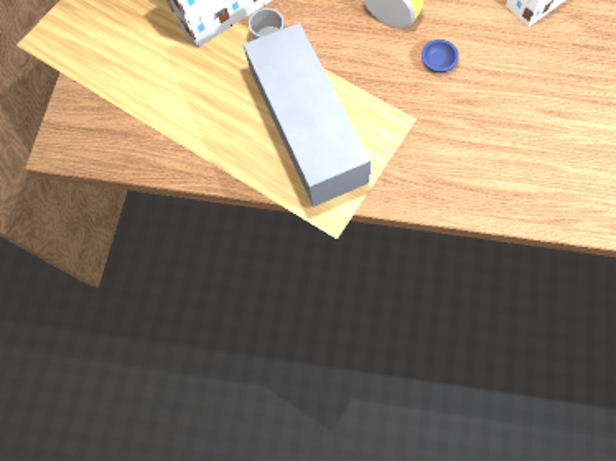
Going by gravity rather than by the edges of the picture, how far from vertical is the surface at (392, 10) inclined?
0 degrees
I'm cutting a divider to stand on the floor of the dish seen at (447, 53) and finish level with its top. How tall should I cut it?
0.5 inches
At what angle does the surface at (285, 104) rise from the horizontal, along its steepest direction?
0 degrees
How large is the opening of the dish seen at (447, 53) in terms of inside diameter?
1.7 inches
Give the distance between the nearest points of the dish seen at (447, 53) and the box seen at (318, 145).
5.8 inches
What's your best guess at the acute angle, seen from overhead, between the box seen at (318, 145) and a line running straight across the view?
67 degrees
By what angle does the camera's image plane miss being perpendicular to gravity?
18 degrees
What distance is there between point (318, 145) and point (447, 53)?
10.4 inches
